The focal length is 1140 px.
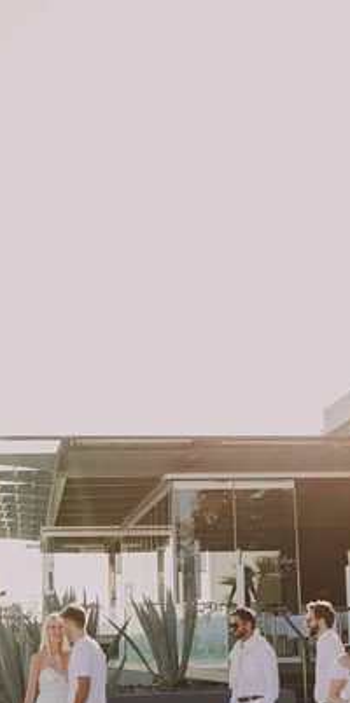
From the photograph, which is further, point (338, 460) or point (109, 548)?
point (109, 548)

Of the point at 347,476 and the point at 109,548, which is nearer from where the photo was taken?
the point at 347,476

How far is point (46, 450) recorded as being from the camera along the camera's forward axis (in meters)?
17.7

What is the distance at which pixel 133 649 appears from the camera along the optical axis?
47.9 feet

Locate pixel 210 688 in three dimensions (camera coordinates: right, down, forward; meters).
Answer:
(0.45, 4.25, 14.29)

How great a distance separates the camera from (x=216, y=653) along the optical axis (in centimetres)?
1521

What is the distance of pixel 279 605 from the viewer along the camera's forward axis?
19282mm

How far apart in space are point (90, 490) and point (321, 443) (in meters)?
5.58

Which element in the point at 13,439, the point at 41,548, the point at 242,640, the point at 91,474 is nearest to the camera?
the point at 242,640

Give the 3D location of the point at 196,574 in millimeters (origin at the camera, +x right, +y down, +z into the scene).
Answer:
(380, 3898, 19772)

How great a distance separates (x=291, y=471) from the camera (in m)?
20.9

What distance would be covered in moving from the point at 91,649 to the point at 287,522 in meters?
13.6

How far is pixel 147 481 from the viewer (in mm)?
21470

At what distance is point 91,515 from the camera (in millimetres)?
27111

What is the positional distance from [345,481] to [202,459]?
421cm

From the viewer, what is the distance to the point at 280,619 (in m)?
17.4

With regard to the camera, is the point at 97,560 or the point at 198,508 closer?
the point at 198,508

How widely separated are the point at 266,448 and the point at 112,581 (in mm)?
14025

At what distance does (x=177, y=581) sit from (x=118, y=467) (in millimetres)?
2822

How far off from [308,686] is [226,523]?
479 cm

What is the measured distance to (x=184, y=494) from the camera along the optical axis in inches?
809

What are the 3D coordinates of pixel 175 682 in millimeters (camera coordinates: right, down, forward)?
(11, 4195, 14301)

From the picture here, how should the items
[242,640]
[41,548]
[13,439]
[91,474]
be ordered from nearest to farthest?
1. [242,640]
2. [13,439]
3. [91,474]
4. [41,548]
